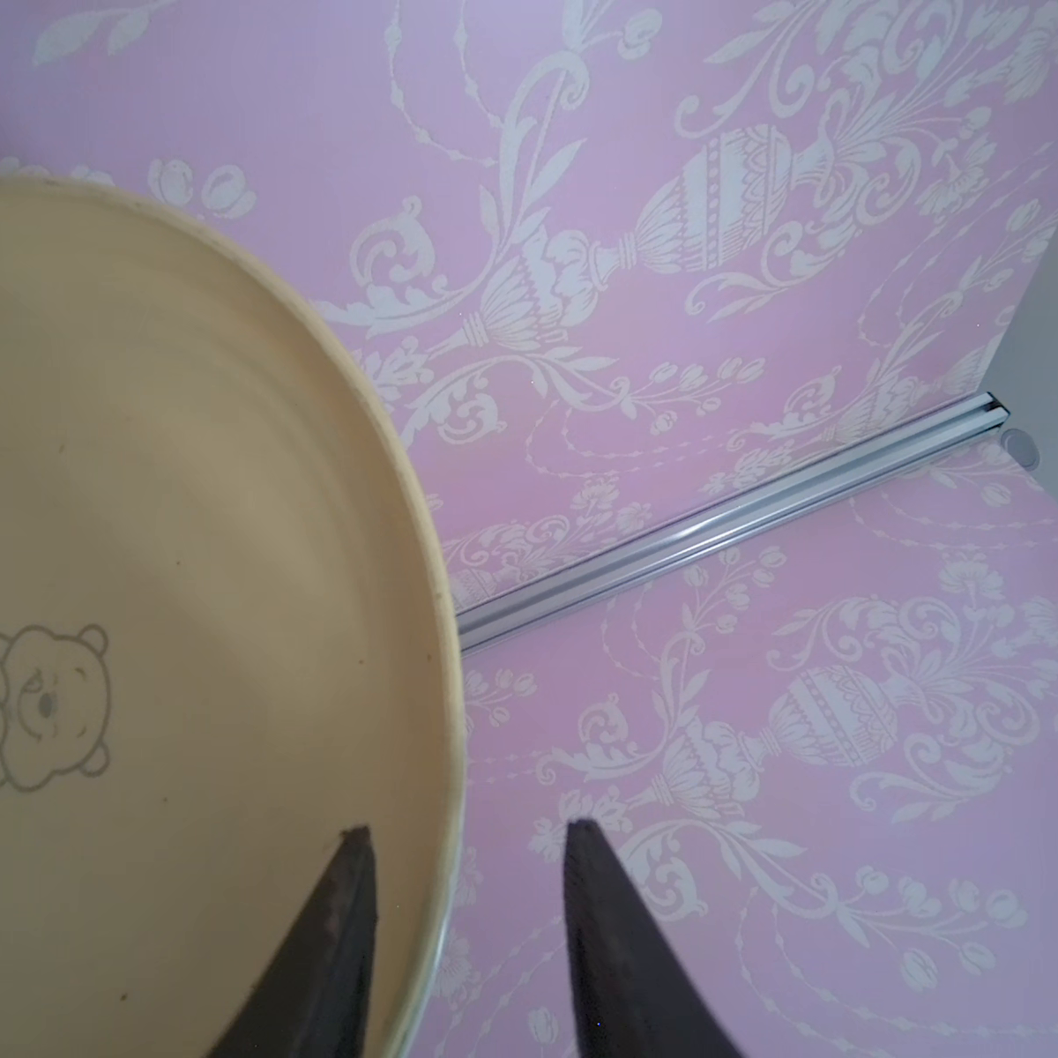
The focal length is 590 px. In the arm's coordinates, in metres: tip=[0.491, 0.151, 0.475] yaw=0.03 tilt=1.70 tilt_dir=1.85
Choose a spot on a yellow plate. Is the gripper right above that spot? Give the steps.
Yellow plate: at (38, 648)
Going straight down, the gripper lands at: (443, 869)
Offset right in the image ≈ -0.059 m
Offset up in the image ≈ 0.039 m
Image right, in the arm's axes = (cos(yaw), sin(yaw)) = (cos(0.03), sin(0.03)) = (1.000, 0.030)
Image up, in the arm's axes = (-sin(yaw), cos(yaw)) = (-0.030, 1.000)
Move = offset right · image right + offset up · image up = -0.059 · (1.000, 0.030) + 0.039 · (-0.030, 1.000) = (-0.060, 0.037) m
New position = tip + move = (0.491, 0.151) + (-0.060, 0.037) = (0.431, 0.188) m
Length of the move = √((-0.060)² + 0.037²) = 0.070 m
Lined up (within 0.02 m)? 0.070 ≥ 0.02, so no
